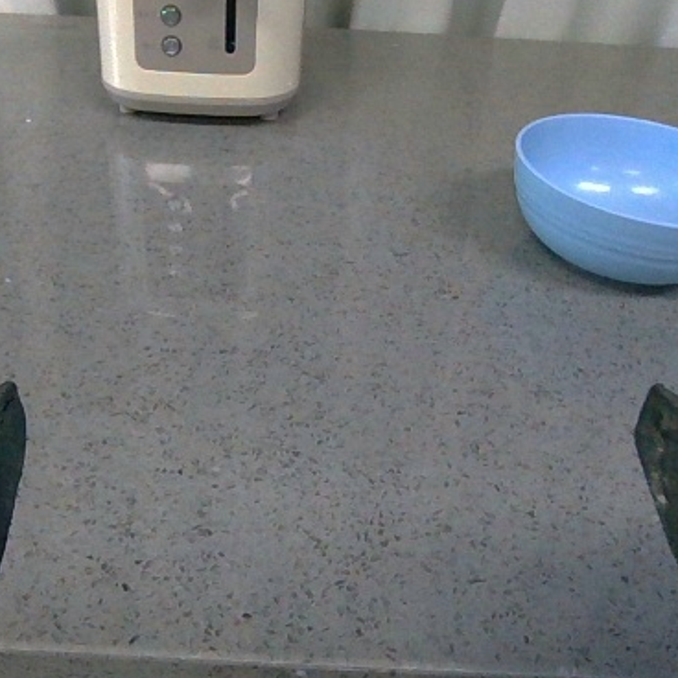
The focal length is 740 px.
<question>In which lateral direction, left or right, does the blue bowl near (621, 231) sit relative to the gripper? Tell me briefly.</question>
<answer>From the hand's current position, the blue bowl near (621, 231) is to the right.</answer>
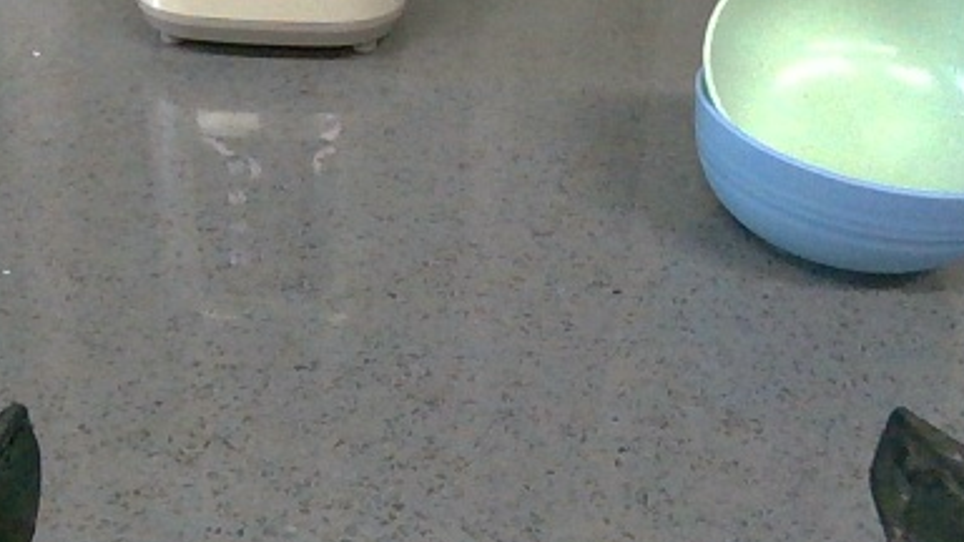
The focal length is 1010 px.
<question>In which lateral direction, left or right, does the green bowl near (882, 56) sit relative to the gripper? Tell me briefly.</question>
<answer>From the hand's current position, the green bowl near (882, 56) is to the right.</answer>
